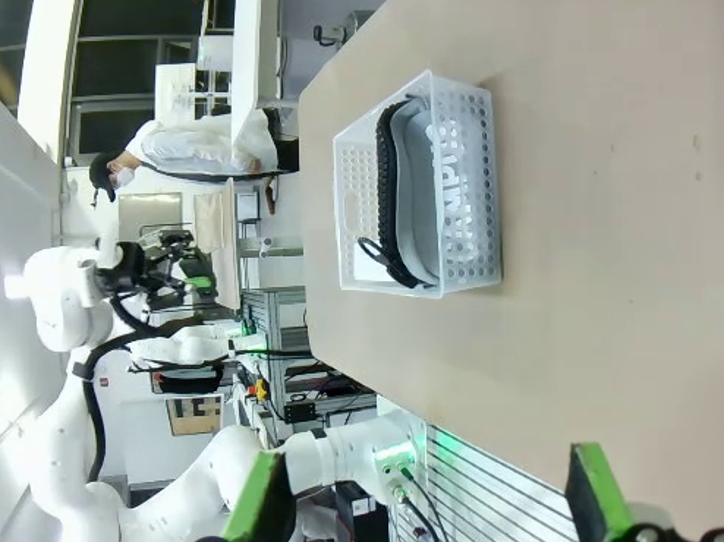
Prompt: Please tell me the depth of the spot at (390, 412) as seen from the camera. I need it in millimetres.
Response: approximately 1073 mm

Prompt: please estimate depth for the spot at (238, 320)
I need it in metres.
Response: approximately 2.987 m

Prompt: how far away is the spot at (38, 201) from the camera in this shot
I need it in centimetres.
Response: approximately 484.4 cm

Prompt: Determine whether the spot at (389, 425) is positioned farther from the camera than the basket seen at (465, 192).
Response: yes

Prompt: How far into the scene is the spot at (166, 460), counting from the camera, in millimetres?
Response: approximately 5580 mm

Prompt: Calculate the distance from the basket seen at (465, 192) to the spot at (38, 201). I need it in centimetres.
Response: approximately 563.7 cm

